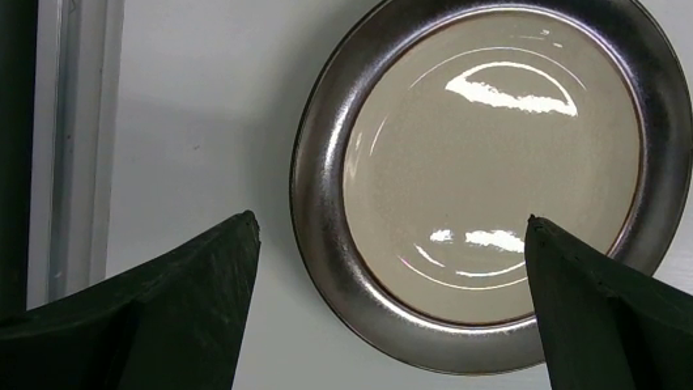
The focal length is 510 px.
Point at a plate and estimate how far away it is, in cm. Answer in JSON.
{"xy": [510, 89], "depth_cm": 27.5}
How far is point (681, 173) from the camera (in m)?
0.295
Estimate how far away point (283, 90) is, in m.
0.253
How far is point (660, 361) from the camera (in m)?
0.070
